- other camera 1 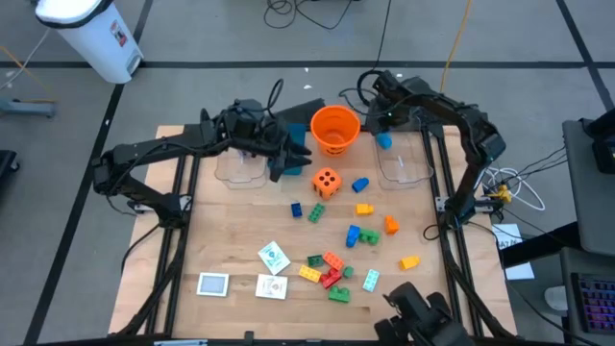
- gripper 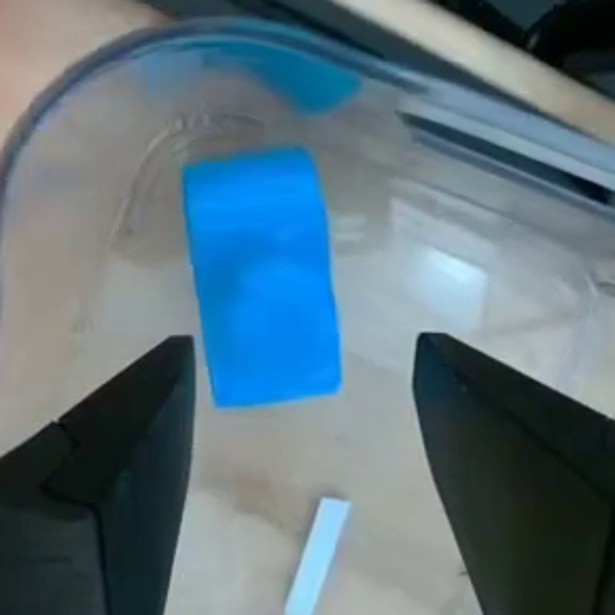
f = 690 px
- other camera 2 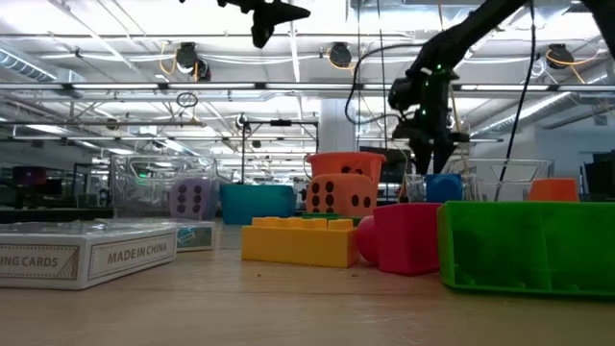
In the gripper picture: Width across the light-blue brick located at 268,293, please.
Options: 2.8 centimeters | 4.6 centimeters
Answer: 2.8 centimeters
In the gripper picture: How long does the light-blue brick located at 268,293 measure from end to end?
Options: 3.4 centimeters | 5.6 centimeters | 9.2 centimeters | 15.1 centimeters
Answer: 5.6 centimeters
